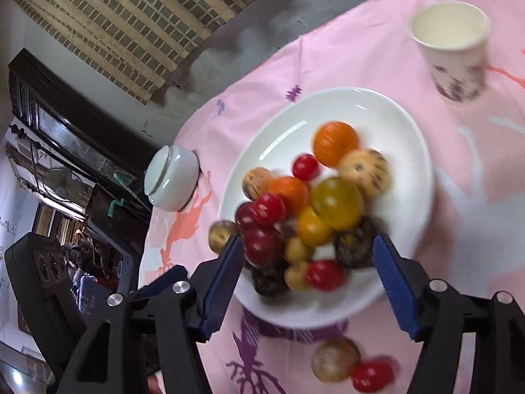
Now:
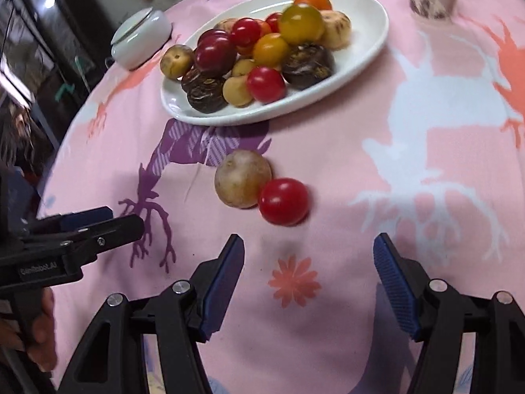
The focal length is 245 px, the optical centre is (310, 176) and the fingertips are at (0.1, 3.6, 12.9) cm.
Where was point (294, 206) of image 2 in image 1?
[381, 383]
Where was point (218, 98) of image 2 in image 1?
[283, 287]
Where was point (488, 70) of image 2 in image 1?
out of view
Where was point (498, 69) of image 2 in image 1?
out of view
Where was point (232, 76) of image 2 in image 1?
[289, 264]
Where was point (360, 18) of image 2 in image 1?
[388, 129]
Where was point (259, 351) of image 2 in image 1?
out of view
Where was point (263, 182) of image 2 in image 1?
[352, 368]
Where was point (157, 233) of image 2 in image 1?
[273, 392]
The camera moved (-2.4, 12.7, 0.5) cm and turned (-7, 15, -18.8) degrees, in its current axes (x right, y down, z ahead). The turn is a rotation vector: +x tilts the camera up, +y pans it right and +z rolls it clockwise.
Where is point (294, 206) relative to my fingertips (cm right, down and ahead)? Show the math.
Match in image 1: (381, 383)
Lens distortion: too large to triangulate
Depth by eye ~ 14.7 cm
Right of the camera = (x - centre x) * depth / focal length = (294 - 310) * 14.7 / 245 = -1.0 cm
Down from the camera = (y - centre y) * depth / focal length = (206 - 176) * 14.7 / 245 = 1.8 cm
Offset = (right, down, depth) - fingertips = (-1.0, 1.8, 14.7) - (0.1, 3.6, 12.9) = (-1.1, -1.8, 1.8) cm
Would the fingertips close on that exact spot? no
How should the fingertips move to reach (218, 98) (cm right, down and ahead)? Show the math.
Match in image 1: (283, 287)
Lens distortion: too large to triangulate
Depth by eye ~ 20.4 cm
Right of the camera ~ -8.4 cm
Down from the camera ~ -7.1 cm
Offset = (right, down, depth) - fingertips = (-8.4, -7.1, 20.4) - (0.1, 3.6, 12.9) = (-8.5, -10.7, 7.5) cm
Would the fingertips close on that exact spot? no
